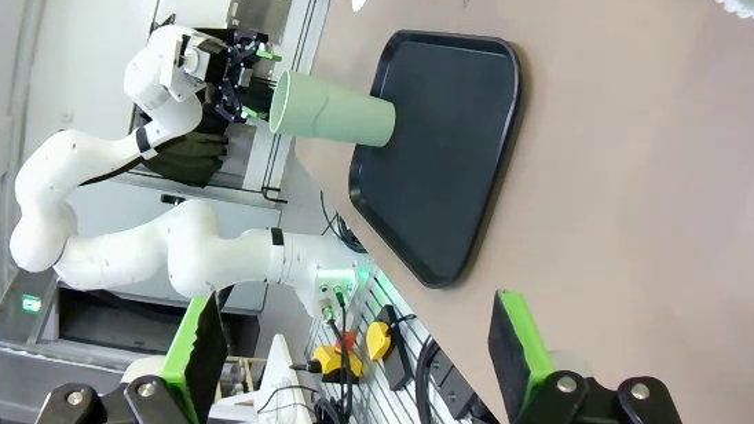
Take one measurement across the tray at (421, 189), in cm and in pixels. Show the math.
Physical size ≈ 26.5 cm
Opposite edges: (401, 261), (463, 36)
Apparent size = sqrt((463 - 401)^2 + (261 - 36)^2) = 233 px
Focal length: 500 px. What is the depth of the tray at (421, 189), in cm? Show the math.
Distance = focal length * physical size / apparent size = 500 * 26.5 / 233 = 56.9 cm
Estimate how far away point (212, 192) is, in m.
4.301
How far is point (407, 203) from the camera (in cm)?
60.4
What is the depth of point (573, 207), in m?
0.358
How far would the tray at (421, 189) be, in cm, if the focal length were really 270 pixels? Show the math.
Distance = focal length * physical size / apparent size = 270 * 26.5 / 233 = 30.7 cm
